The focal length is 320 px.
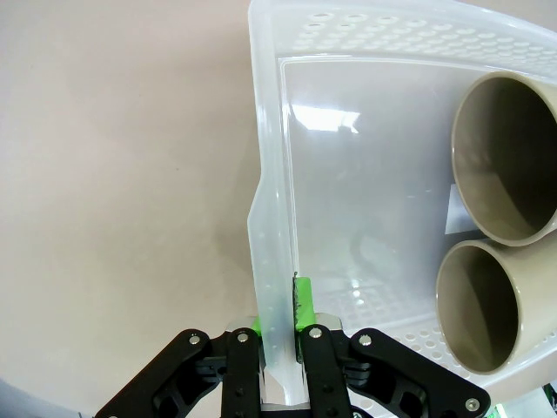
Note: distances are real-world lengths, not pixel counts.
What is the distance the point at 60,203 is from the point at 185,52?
140 millimetres

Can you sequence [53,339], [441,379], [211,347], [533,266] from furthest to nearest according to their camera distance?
[53,339] → [533,266] → [211,347] → [441,379]

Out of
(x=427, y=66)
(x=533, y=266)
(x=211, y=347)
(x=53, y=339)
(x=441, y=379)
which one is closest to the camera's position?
(x=441, y=379)

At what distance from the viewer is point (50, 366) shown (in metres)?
0.261

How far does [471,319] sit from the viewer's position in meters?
0.174

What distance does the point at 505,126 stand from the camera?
151 millimetres

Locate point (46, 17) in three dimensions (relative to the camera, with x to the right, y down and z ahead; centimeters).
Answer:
(-16.4, -13.8, 14.7)

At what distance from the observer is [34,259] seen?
21.1 centimetres

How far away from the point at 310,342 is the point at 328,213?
101 millimetres

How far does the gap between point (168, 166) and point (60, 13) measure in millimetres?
142

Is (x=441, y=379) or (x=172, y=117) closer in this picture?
(x=441, y=379)

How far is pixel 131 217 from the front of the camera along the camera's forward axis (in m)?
0.199

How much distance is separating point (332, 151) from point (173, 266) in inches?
5.19

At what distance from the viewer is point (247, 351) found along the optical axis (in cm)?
9.9

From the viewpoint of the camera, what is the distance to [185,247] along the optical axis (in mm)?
207

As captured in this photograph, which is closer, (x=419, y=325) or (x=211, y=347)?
(x=211, y=347)

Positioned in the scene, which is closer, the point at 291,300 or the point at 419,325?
the point at 291,300

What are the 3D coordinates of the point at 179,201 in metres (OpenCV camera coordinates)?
(-0.063, -0.008, 0.196)

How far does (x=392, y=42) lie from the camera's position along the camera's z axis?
142 mm

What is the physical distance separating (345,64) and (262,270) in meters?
0.119

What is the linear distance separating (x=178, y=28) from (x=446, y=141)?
176 millimetres

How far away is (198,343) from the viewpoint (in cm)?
10.3

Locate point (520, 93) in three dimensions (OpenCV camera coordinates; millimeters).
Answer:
(131, -65, 125)
